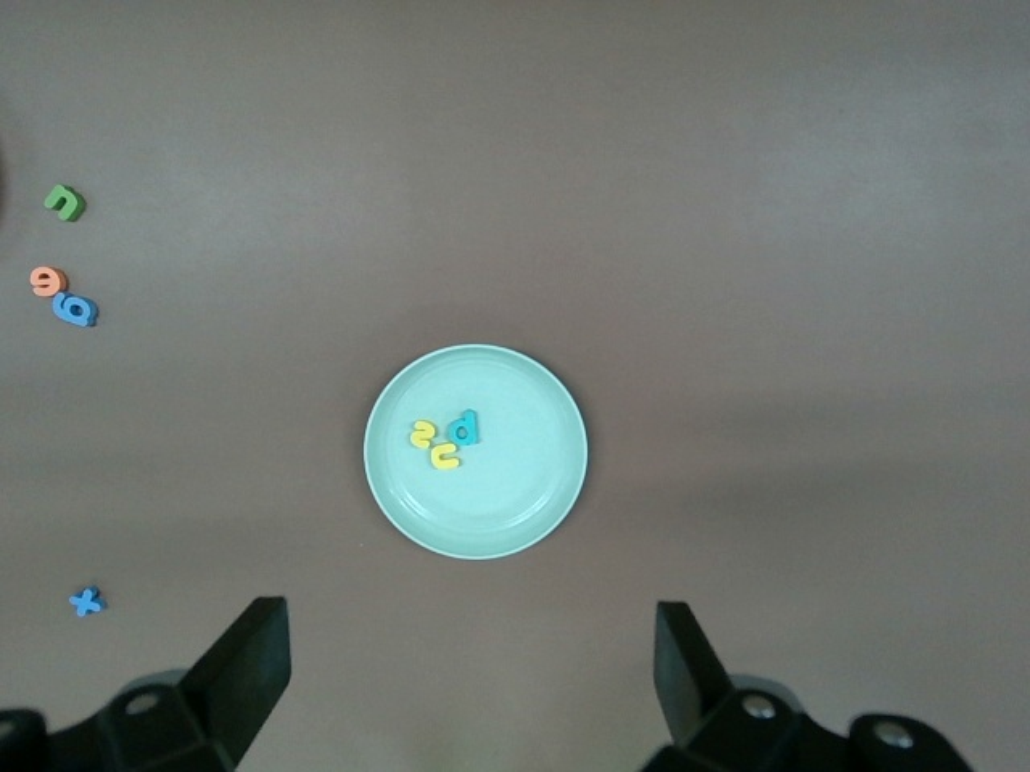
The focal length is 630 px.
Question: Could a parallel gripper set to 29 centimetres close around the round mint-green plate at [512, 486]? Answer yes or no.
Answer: yes

